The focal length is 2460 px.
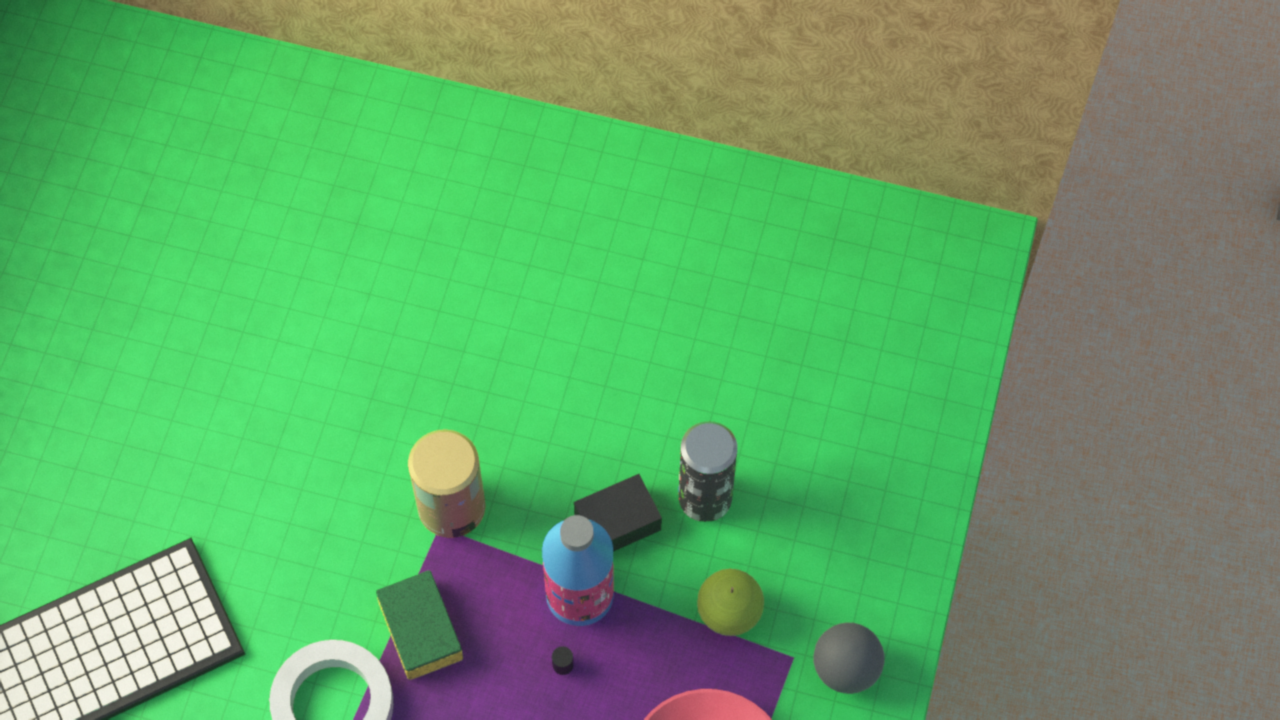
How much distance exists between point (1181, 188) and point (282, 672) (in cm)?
173.5

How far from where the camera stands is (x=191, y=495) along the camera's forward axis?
241.5cm

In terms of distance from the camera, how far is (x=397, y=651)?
234.0 cm

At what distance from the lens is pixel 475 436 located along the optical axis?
2.442 metres

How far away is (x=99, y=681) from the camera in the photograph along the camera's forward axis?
2.317 metres

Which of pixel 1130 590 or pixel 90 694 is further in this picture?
pixel 1130 590

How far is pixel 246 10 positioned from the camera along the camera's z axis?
2.595m

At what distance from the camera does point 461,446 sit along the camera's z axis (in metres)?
2.304

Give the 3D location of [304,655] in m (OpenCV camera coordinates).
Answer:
(-0.317, 0.279, 2.320)

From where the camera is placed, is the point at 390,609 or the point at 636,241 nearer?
the point at 390,609

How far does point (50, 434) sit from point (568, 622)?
55.3 cm

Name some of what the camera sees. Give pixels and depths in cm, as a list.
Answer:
- bottle [578, 571]: 224.2 cm

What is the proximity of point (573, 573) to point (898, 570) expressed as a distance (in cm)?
34.2

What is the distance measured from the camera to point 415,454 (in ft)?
7.548

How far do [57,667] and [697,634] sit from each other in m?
0.607

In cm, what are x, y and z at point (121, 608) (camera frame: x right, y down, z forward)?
(-49.5, 23.7, 234.8)

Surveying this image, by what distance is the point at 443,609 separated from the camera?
91.79 inches

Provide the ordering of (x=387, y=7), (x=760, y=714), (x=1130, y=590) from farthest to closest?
(x=1130, y=590) > (x=387, y=7) > (x=760, y=714)
